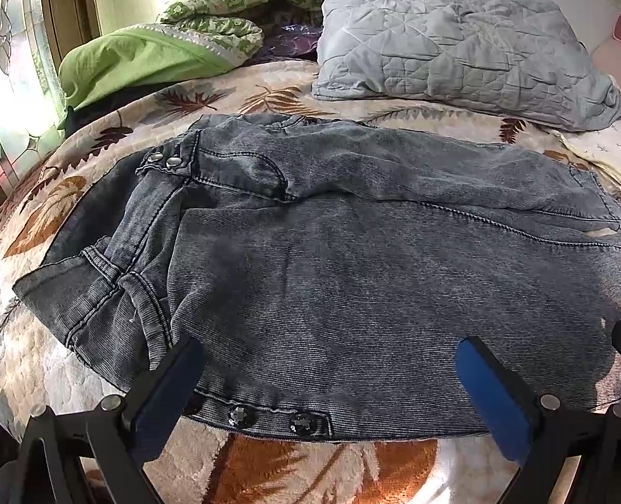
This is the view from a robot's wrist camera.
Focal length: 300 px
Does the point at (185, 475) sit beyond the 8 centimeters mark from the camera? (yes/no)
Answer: yes
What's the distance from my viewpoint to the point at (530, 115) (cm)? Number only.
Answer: 39.4
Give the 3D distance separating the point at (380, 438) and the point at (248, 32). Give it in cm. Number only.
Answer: 66.5
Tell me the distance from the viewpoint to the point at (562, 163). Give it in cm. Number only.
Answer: 31.9
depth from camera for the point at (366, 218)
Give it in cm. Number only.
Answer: 23.6
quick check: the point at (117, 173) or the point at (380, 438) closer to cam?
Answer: point at (380, 438)
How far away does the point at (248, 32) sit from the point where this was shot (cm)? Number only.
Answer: 47.6
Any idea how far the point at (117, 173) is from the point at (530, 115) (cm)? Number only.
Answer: 64.3
